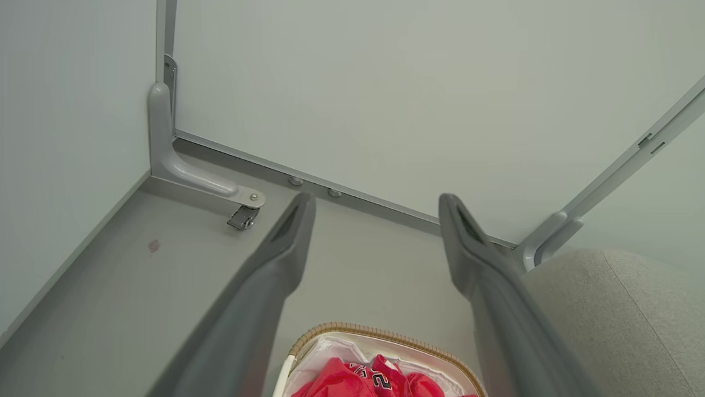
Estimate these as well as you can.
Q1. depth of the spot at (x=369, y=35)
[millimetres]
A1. approx. 517 mm

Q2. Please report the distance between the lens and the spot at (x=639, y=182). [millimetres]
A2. approx. 698 mm

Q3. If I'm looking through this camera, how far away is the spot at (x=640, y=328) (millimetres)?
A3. approx. 397 mm

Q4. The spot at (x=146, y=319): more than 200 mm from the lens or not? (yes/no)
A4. yes

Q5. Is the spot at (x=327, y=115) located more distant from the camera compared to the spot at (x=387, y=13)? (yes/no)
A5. yes

